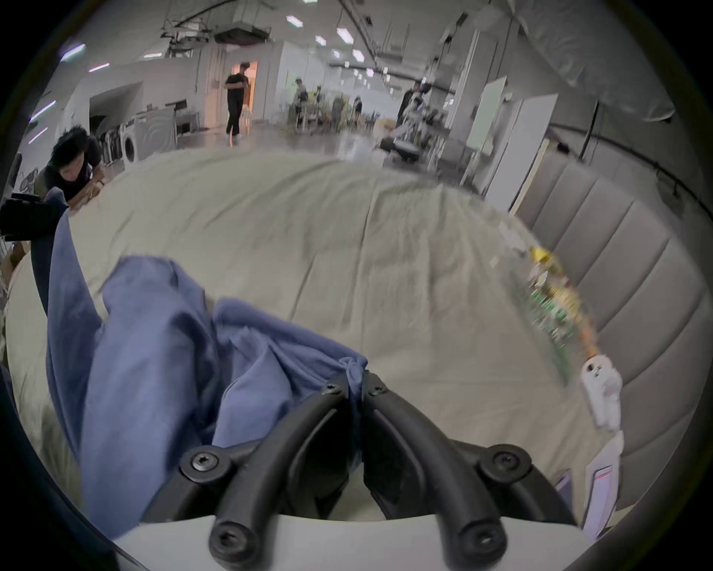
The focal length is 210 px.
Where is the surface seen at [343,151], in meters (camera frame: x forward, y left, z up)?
(3.140, 0.225, 2.297)

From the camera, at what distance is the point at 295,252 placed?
274 mm

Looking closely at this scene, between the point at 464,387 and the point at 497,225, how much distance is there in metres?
0.57

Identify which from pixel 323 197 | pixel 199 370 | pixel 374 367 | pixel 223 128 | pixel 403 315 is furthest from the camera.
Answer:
pixel 223 128

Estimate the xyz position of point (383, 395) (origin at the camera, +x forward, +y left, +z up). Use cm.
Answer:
(8.1, -1.1, -4.6)

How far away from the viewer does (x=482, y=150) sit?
2.46 m

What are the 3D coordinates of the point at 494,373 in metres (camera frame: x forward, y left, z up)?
(0.202, -0.163, -0.103)

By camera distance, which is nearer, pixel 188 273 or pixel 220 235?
pixel 188 273

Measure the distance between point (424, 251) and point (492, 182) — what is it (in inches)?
125.18

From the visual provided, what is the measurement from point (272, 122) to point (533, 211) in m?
7.04

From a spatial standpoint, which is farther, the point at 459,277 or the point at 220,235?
the point at 459,277

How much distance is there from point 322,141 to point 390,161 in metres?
1.99

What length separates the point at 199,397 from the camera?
0.12m

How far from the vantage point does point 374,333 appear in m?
0.21

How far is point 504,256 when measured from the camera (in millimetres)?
405

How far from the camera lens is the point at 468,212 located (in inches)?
22.09

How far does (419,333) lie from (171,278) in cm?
28.0

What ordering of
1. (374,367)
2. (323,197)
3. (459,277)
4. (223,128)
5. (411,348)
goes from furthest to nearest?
1. (223,128)
2. (323,197)
3. (459,277)
4. (411,348)
5. (374,367)

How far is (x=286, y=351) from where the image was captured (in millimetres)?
157

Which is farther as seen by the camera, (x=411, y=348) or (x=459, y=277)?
(x=459, y=277)

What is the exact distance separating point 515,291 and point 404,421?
37.9 cm

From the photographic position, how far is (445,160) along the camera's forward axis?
415.0 cm

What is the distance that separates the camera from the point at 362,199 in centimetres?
44.1
